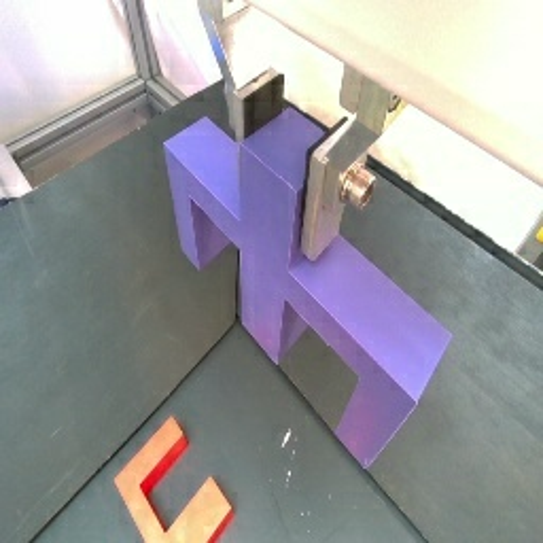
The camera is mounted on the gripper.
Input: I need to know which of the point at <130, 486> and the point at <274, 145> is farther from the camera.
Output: point at <130, 486>
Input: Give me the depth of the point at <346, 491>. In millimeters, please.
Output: 340
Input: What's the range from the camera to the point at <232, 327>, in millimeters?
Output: 430
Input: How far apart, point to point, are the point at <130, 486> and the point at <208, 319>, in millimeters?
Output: 156
